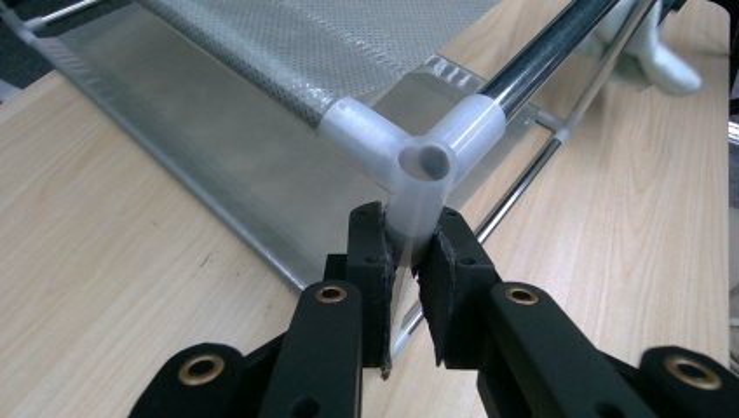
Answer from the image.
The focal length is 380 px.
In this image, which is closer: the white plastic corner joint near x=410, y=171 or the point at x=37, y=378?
The closer one is the white plastic corner joint near x=410, y=171.
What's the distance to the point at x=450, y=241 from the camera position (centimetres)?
Roughly 8.6 centimetres from the viewpoint.
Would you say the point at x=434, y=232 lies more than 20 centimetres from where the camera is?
no
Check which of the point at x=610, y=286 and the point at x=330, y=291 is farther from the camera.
The point at x=610, y=286 is further.
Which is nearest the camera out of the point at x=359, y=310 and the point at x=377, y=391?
The closer one is the point at x=359, y=310.
